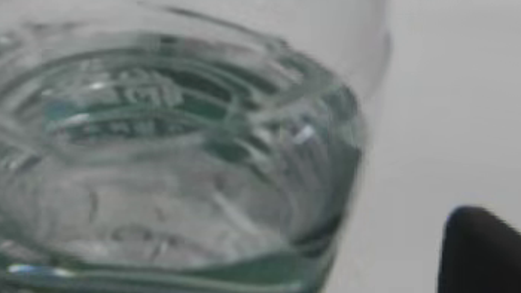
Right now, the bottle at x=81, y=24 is 178 millimetres from the gripper tips.
